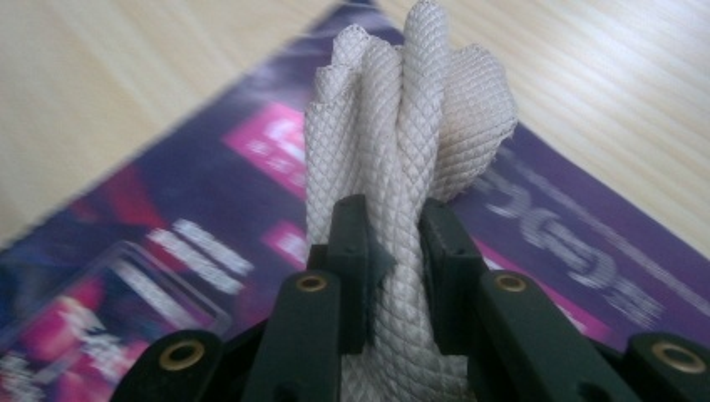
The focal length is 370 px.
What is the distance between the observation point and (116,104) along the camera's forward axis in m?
0.142

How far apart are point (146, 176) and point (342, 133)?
0.072 m

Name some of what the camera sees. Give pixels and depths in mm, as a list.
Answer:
- cover [210, 218]: 117 mm
- cloth [409, 126]: 85 mm

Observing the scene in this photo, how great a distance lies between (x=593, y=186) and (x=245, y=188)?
120mm

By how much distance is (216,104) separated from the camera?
133mm

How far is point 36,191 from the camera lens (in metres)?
0.127

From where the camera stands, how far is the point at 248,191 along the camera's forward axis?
121 millimetres

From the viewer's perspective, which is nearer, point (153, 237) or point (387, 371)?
point (387, 371)

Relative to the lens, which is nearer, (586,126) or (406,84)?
(406,84)

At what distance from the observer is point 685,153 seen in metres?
0.144

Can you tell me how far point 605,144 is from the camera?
0.144 metres

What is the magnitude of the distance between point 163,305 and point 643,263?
0.495 ft

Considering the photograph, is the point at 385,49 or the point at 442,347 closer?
the point at 442,347

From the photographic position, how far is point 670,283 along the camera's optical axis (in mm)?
115

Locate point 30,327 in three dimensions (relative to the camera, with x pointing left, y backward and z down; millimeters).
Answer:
(92, -102, 36)

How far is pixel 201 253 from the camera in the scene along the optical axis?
0.112 meters

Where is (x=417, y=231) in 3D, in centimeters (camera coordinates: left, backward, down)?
(-1.4, -8.2, 0.7)

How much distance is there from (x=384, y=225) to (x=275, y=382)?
0.041 meters
